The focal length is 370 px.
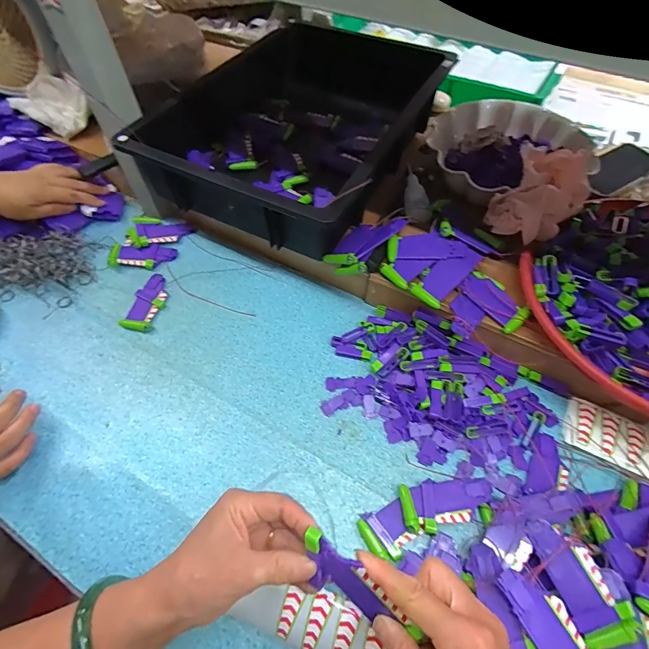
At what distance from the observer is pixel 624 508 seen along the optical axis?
35.4cm

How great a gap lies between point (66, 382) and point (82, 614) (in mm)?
269

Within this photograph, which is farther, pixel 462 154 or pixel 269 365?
pixel 462 154

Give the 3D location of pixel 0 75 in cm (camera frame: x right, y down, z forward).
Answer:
(-55.3, -42.5, 63.5)

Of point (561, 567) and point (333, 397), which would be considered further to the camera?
point (333, 397)

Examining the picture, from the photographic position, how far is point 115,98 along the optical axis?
449mm

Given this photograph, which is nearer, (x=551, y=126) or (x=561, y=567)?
(x=561, y=567)

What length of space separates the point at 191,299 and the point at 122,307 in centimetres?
9.1

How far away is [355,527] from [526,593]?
14.9 cm

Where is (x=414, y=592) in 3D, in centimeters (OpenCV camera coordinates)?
(5.5, 16.6, 23.1)

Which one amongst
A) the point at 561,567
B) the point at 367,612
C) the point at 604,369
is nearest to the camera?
the point at 367,612

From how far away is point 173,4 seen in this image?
922mm

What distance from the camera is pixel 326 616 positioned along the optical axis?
31.3 cm

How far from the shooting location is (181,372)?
457mm

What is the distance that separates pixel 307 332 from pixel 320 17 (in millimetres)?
637

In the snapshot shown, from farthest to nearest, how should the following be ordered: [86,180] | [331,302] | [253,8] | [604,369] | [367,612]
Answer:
1. [253,8]
2. [86,180]
3. [331,302]
4. [604,369]
5. [367,612]

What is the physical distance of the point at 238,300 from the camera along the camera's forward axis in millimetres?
517

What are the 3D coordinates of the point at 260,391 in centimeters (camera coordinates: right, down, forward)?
(-7.7, 8.0, 44.3)

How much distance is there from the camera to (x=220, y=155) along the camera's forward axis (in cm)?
57.6

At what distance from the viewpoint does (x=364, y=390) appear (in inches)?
17.20

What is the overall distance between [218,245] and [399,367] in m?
0.334

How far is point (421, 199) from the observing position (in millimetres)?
503

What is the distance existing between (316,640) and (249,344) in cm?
30.3
